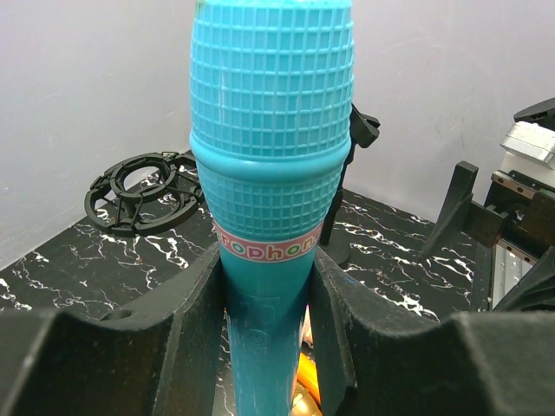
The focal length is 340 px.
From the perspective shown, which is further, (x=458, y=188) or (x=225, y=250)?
(x=458, y=188)

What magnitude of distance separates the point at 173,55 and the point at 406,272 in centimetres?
64.7

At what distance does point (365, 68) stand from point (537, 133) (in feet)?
1.421

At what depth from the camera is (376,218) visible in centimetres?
73.4

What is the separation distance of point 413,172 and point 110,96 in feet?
2.048

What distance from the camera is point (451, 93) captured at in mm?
609

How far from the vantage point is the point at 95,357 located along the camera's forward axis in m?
0.041

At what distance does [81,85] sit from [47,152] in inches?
5.00

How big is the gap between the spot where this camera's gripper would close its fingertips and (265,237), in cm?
5.2

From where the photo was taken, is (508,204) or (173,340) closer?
(173,340)

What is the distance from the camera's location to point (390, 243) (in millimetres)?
678

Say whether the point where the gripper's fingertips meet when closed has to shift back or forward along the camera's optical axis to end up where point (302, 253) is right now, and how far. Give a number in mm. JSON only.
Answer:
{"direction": "back", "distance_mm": 41}

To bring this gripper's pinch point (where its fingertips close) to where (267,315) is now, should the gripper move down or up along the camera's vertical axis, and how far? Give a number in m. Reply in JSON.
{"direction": "down", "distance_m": 0.019}

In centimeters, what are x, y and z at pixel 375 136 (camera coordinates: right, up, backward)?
(13.9, 10.0, -45.5)

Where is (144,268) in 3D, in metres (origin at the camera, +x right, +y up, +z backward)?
(-0.219, -0.099, -0.585)

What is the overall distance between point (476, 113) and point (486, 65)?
0.083 m

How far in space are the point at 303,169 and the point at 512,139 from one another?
306 mm

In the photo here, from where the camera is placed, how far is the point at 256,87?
0.074 meters

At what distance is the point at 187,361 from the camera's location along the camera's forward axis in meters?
0.073

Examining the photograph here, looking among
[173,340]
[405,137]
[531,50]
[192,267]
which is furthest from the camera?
[405,137]

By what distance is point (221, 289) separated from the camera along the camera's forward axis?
11.9 cm

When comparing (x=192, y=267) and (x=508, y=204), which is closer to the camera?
(x=192, y=267)

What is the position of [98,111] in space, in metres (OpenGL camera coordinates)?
(-0.316, 0.182, -0.616)

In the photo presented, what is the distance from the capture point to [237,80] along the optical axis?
0.246 ft

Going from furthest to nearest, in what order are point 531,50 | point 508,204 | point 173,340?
point 531,50, point 508,204, point 173,340

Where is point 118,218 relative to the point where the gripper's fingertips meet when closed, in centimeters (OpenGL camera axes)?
(-11.4, 1.2, -10.8)

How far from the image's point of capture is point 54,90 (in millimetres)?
532
